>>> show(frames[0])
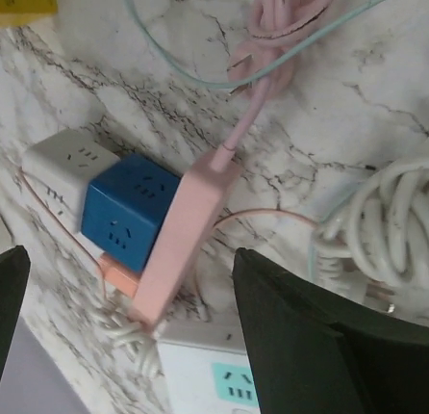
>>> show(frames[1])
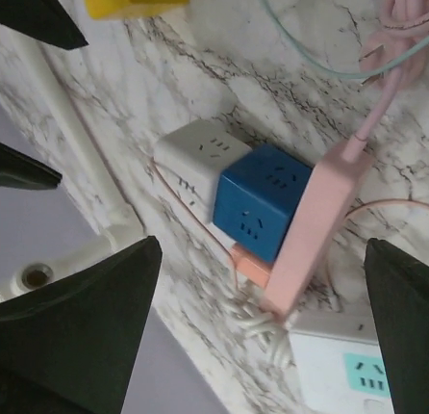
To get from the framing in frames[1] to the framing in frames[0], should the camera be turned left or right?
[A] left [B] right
B
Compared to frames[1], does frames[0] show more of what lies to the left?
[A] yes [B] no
B
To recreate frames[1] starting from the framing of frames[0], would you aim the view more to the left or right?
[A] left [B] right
A
